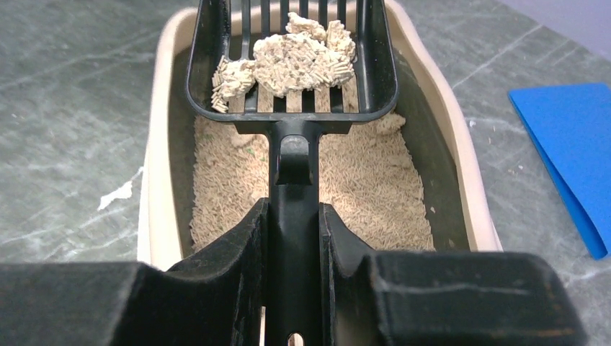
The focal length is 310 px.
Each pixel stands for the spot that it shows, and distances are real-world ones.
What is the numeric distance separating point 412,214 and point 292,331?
239 millimetres

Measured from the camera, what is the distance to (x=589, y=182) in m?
0.361

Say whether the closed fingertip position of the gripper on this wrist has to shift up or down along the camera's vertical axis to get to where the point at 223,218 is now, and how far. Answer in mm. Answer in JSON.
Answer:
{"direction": "down", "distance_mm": 26}

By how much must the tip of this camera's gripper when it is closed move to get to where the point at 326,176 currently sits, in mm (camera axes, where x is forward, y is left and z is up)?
(175, -22, 13)

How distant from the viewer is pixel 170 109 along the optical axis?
0.238 meters

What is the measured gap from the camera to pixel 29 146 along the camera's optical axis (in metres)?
0.320

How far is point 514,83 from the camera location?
0.432 meters

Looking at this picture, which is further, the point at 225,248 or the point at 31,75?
the point at 31,75

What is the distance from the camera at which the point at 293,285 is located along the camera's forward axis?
0.374 feet

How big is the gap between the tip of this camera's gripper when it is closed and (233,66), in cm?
8.5

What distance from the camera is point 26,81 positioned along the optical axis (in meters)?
0.350

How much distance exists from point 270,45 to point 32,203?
11.76 inches

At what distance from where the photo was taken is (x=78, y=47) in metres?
0.377

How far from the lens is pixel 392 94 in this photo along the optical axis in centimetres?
14.6

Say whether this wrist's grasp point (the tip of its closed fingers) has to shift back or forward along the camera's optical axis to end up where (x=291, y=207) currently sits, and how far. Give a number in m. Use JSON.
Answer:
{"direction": "back", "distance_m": 0.023}

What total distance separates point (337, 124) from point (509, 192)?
0.310 metres

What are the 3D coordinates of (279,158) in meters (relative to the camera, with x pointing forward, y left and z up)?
(0.119, 0.012, 0.005)

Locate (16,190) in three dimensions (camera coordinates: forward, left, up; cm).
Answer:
(30.0, 28.6, -1.9)

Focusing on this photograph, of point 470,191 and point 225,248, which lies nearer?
point 225,248

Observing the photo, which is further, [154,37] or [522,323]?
[154,37]

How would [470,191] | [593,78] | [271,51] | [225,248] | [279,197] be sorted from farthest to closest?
[593,78] > [470,191] > [271,51] > [279,197] > [225,248]

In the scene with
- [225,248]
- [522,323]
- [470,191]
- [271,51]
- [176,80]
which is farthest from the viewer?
[176,80]

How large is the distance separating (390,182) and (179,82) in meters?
0.226

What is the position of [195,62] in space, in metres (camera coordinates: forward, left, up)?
(0.151, 0.056, 0.053)

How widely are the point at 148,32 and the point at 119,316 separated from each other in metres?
0.452

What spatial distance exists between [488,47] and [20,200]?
23.68 inches

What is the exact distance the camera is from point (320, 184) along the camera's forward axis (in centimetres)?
31.9
